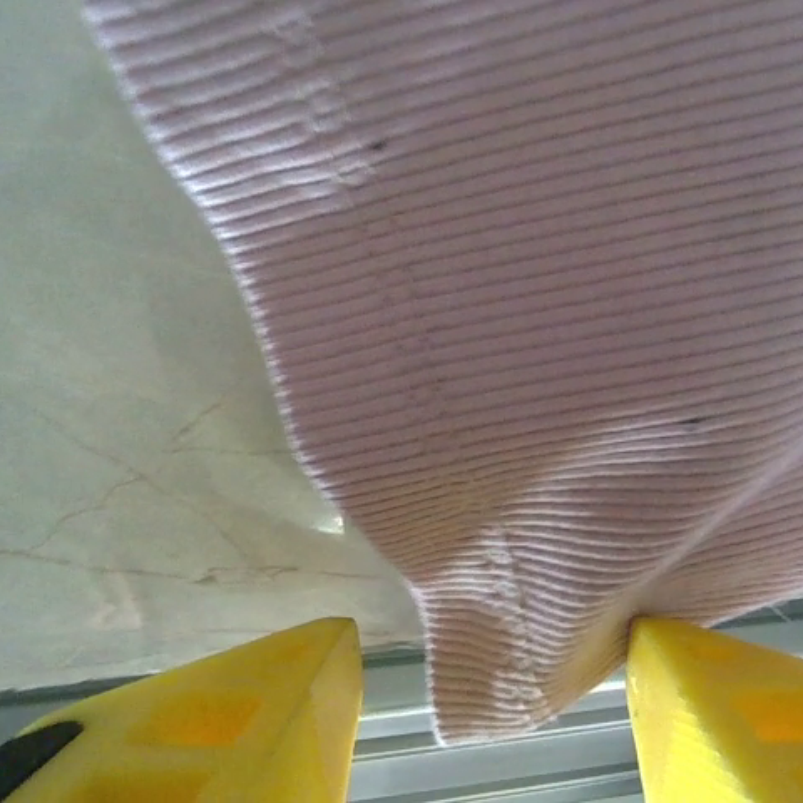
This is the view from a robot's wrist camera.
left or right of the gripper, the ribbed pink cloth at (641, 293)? right
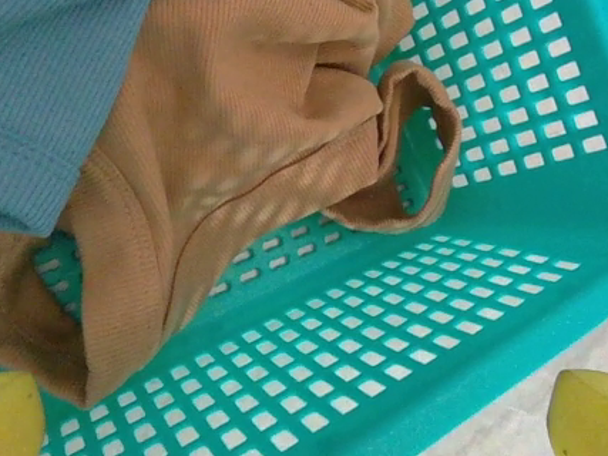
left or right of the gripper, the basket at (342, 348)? right
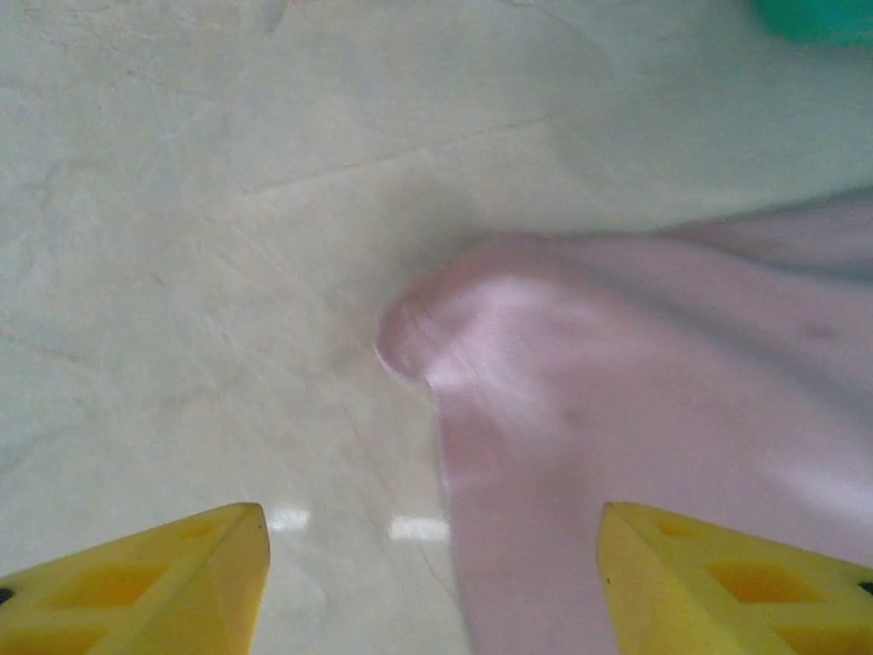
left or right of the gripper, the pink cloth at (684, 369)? right
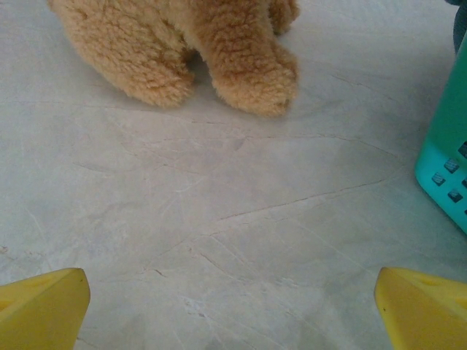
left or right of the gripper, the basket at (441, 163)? right
